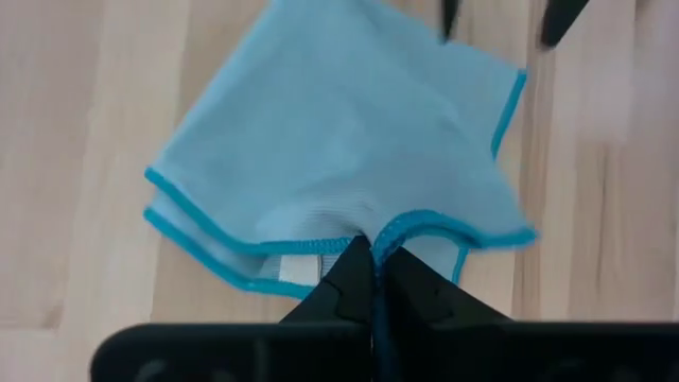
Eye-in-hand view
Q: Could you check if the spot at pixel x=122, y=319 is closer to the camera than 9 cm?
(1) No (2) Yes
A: (1) No
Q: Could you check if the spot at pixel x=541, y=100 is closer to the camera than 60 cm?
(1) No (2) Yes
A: (2) Yes
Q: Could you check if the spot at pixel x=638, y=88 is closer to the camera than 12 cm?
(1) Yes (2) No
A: (2) No
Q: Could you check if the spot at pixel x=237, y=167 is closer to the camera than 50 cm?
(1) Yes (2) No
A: (1) Yes
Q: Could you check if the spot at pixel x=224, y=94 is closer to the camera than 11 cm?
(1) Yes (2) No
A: (2) No
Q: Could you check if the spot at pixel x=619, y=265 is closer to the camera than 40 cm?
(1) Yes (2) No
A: (1) Yes
